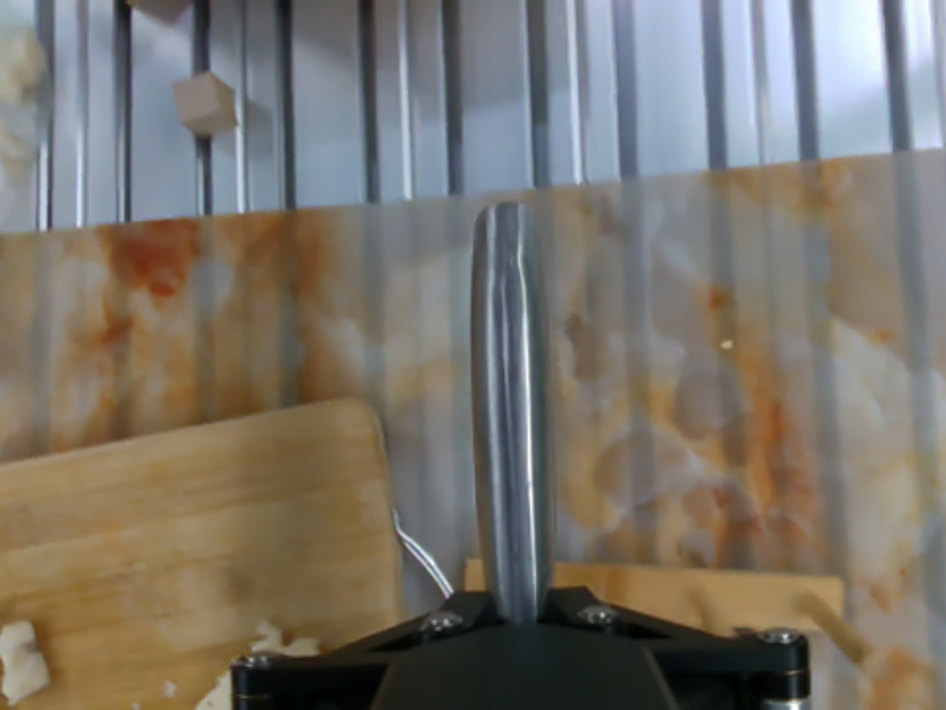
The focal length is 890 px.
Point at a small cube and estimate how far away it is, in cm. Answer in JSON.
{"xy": [202, 95], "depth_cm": 40.8}
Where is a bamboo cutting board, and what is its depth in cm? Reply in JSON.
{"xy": [168, 539], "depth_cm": 39.4}
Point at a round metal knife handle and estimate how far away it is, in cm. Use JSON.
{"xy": [513, 584], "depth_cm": 14.8}
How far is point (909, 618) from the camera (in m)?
0.380
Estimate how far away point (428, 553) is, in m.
0.402
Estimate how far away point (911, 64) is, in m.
0.398
